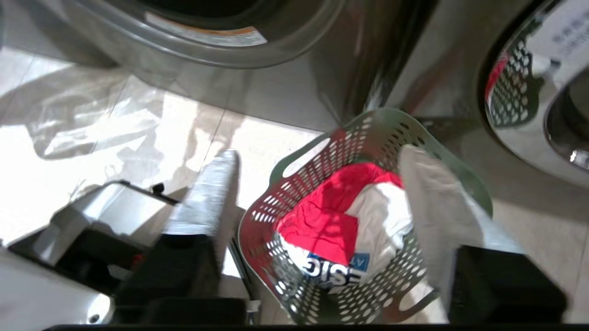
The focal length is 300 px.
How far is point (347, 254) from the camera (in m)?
0.669
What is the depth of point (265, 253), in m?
0.578
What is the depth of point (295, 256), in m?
0.687
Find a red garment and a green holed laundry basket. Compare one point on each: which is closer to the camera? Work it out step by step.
Red garment: pixel (315, 228), depth: about 68.0 cm
Green holed laundry basket: pixel (371, 139), depth: about 59.9 cm
Compare the depths: 59.9 < 68.0
Closer: green holed laundry basket
